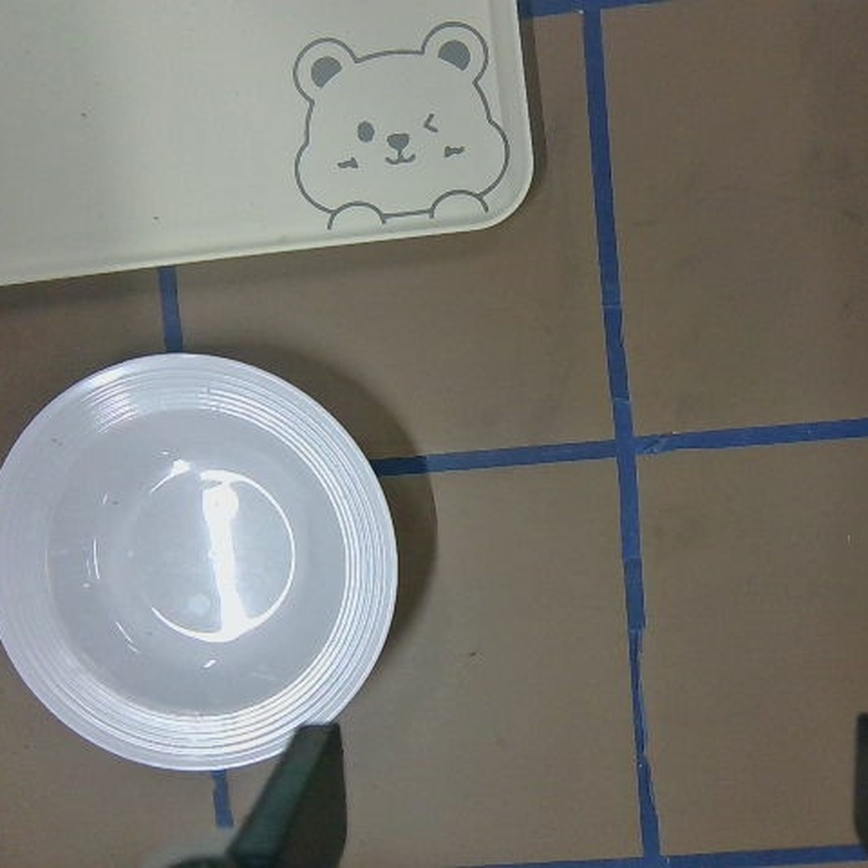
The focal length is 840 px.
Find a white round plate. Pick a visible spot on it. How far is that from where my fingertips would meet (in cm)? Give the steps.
Where the fingertips would meet: pixel (593, 736), depth ≈ 16.0 cm
White round plate: pixel (192, 537), depth ≈ 47.6 cm
Forward = object depth - fingertip depth = 47.6 - 16.0 = 31.6 cm
Right of the fingertips ≈ -20.4 cm
Down from the fingertips ≈ 0.1 cm
Total distance = √(forward² + right² + down²) = √(31.6² + (-20.4)² + 0.1²) = 37.6 cm
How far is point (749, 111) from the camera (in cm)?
44.9
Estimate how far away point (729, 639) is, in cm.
47.3
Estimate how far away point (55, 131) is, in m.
0.462
